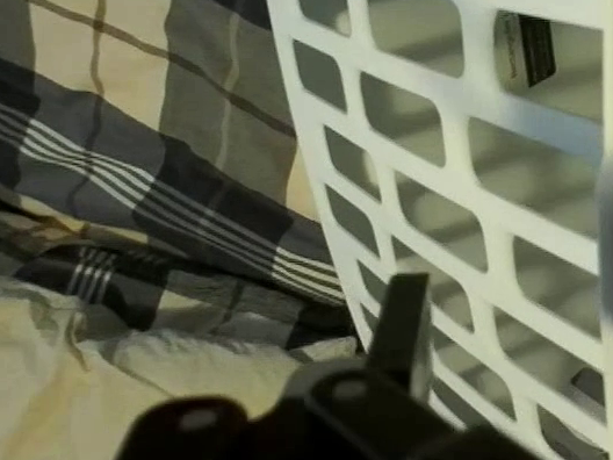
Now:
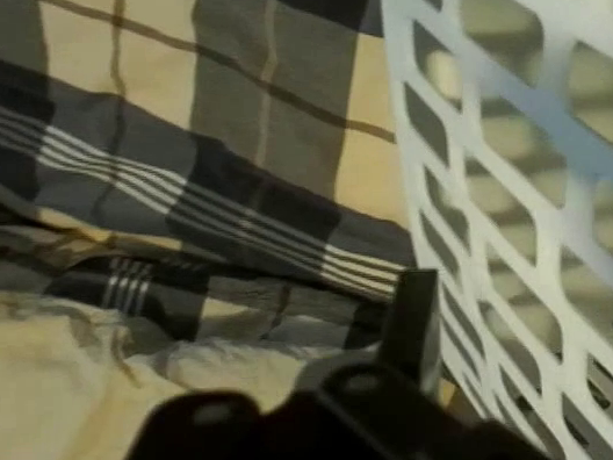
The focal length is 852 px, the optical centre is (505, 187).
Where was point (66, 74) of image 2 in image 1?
[51, 72]
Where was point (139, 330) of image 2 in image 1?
[96, 317]
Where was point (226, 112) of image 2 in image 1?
[192, 116]
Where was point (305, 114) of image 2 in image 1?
[261, 123]
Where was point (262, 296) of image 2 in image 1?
[216, 292]
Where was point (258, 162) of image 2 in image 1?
[218, 165]
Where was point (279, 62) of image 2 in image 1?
[240, 73]
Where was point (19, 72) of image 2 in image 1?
[8, 67]
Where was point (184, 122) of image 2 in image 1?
[154, 123]
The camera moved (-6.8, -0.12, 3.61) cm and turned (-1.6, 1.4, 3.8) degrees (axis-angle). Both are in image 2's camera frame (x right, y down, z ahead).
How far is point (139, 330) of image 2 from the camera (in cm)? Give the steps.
Same point in image 1: (96, 317)
Lens distortion: small
With the camera's turn undone = (96, 317) rotated by (1.6, -1.4, -3.8) degrees = (81, 322)
Shift in x = 81 − 139 = -58 px
Pixels from centre = 81 − 505 = -424 px
Depth = (focal length × move right − pixels from centre × move ahead) ÷ shift = (852 × (-6.8) − (-424) × 3.61) ÷ (-58) = (-5793.6 − (-1530.64)) ÷ (-58) = -4262.96 ÷ (-58) = 73.5 cm
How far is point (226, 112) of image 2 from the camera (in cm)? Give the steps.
Same point in image 1: (192, 116)
Lens distortion: small
With the camera's turn undone = (192, 116) rotated by (1.6, -1.4, -3.8) degrees = (163, 113)
Shift in x = 163 − 226 = -63 px
Pixels from centre = 163 − 505 = -342 px
Depth = (focal length × move right − pixels from centre × move ahead) ÷ shift = (852 × (-6.8) − (-342) × 3.61) ÷ (-63) = (-5793.6 − (-1234.62)) ÷ (-63) = -4558.98 ÷ (-63) = 72.4 cm
